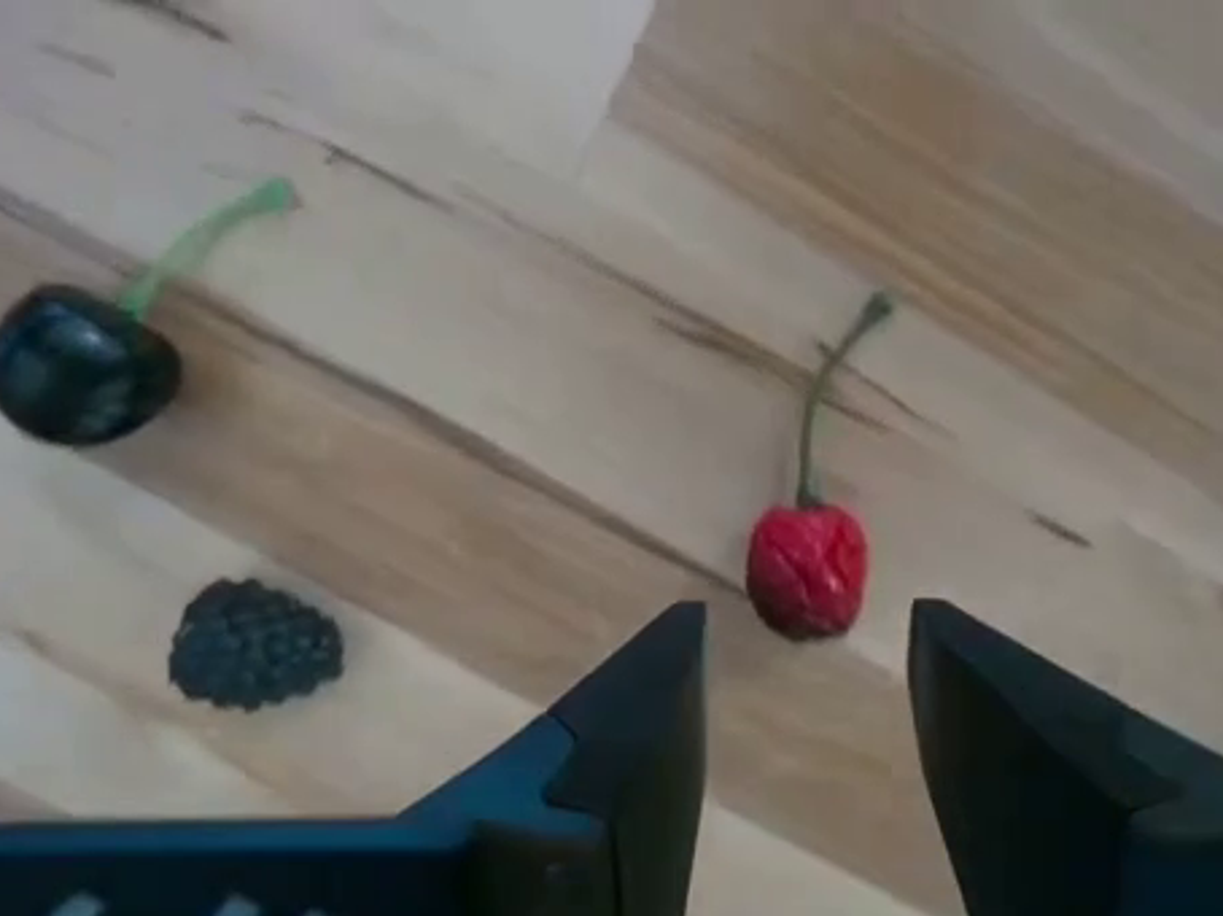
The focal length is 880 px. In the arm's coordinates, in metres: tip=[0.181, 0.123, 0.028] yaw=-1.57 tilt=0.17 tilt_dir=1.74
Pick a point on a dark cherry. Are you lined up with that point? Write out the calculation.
Dark cherry: pixel (82, 365)
Going straight down, the gripper lands at: (833, 540)
Error right in the picture ≈ -0.115 m
Error up in the picture ≈ 0.025 m
Picture right, in the arm's axes = (cos(yaw), sin(yaw)) = (cos(-1.57), sin(-1.57)) = (0.001, -1.000)
Picture up, in the arm's axes = (-sin(yaw), cos(yaw)) = (1.000, 0.001)
Move = error right × picture right + error up × picture up = -0.115 × (0.001, -1.000) + 0.025 × (1.000, 0.001) = (0.025, 0.115) m
Goal = tip + move = (0.181, 0.123) + (0.025, 0.115) = (0.206, 0.238) m
Length of the move = √(0.025² + 0.115²) = 0.118 m
Lined up (within 0.02 m)? 0.118 ≥ 0.02, so no
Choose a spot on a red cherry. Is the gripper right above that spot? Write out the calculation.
Red cherry: pixel (806, 569)
Going straight down, the gripper lands at: (833, 540)
Error right in the picture ≈ -0.004 m
Error up in the picture ≈ -0.004 m
Picture right, in the arm's axes = (cos(yaw), sin(yaw)) = (cos(-1.57), sin(-1.57)) = (0.001, -1.000)
Picture up, in the arm's axes = (-sin(yaw), cos(yaw)) = (1.000, 0.001)
Move = error right × picture right + error up × picture up = -0.004 × (0.001, -1.000) + (-0.004) × (1.000, 0.001) = (-0.004, 0.004) m
Goal = tip + move = (0.181, 0.123) + (-0.004, 0.004) = (0.177, 0.127) m
Length of the move = √((-0.004)² + 0.004²) = 0.006 m
Lined up (within 0.02 m)? 0.006 < 0.02, so yes
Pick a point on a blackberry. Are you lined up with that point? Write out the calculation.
Blackberry: pixel (251, 642)
Going straight down, the gripper lands at: (833, 540)
Error right in the picture ≈ -0.098 m
Error up in the picture ≈ -0.023 m
Picture right, in the arm's axes = (cos(yaw), sin(yaw)) = (cos(-1.57), sin(-1.57)) = (0.001, -1.000)
Picture up, in the arm's axes = (-sin(yaw), cos(yaw)) = (1.000, 0.001)
Move = error right × picture right + error up × picture up = -0.098 × (0.001, -1.000) + (-0.023) × (1.000, 0.001) = (-0.023, 0.098) m
Goal = tip + move = (0.181, 0.123) + (-0.023, 0.098) = (0.158, 0.221) m
Length of the move = √((-0.023)² + 0.098²) = 0.101 m
Lined up (within 0.02 m)? 0.101 ≥ 0.02, so no
